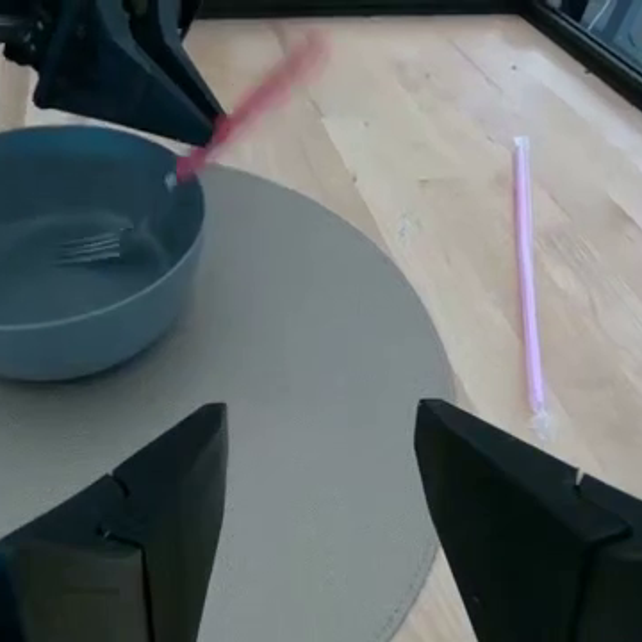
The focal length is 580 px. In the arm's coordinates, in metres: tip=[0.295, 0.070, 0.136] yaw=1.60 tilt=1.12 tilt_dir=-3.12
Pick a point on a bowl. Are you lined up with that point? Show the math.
Bowl: pixel (32, 252)
Going straight down, the gripper lands: below the picture
Offset right in the picture: about -0.152 m
Offset up in the picture: about 0.214 m
Picture right, in the arm's axes = (cos(yaw), sin(yaw)) = (cos(1.60), sin(1.60)) = (-0.029, 1.000)
Picture up, in the arm's axes = (-sin(yaw), cos(yaw)) = (-1.000, -0.029)
Move = offset right * picture right + offset up * picture up = -0.152 * (-0.029, 1.000) + 0.214 * (-1.000, -0.029) = (-0.210, -0.158) m
Target = tip + move = (0.295, 0.070) + (-0.210, -0.158) = (0.085, -0.088) m
Length of the move = sqrt((-0.210)^2 + (-0.158)^2) = 0.263 m
Lined up (within 0.02 m)? 0.263 >= 0.02, so no
